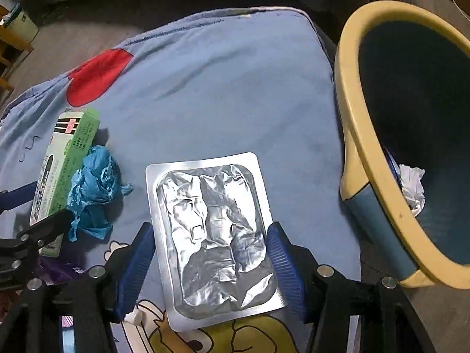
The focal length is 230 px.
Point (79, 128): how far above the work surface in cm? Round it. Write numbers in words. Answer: Four centimetres
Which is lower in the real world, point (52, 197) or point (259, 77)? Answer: Point (259, 77)
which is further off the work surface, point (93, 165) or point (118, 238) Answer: Point (93, 165)
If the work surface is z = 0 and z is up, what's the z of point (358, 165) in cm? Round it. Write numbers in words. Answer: Two centimetres
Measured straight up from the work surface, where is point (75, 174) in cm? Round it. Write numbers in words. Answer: Four centimetres
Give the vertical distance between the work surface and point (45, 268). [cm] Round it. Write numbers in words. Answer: Three centimetres
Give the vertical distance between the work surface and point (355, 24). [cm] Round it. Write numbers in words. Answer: Two centimetres
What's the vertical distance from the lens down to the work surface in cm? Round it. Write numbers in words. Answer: Fourteen centimetres
